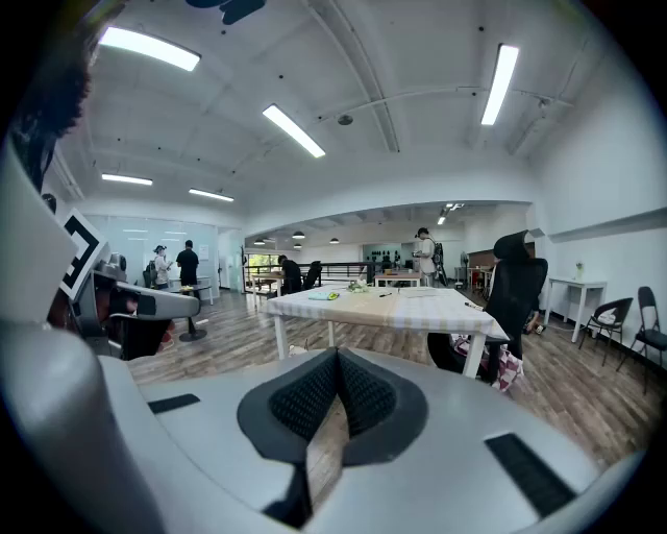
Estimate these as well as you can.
Estimate the distance from the camera to pixel (414, 203). Round it. 8 ft
Estimate the distance from the camera to pixel (305, 196). Round it. 12 ft
Estimate the distance from the camera to pixel (315, 151). Round it. 7 ft
Estimate the distance from the camera to pixel (302, 207). Round it. 12 ft
Estimate the distance from the camera to pixel (319, 208). Round it. 11 ft
Estimate the distance from the camera to pixel (287, 183). Round it. 12 ft
If you measured straight from pixel (319, 208) to pixel (305, 196) with a ruler, what would you get? Round it. 2 ft
If you stretched a string from pixel (414, 203) straight to pixel (302, 207), how long would it be? Round it. 8 ft
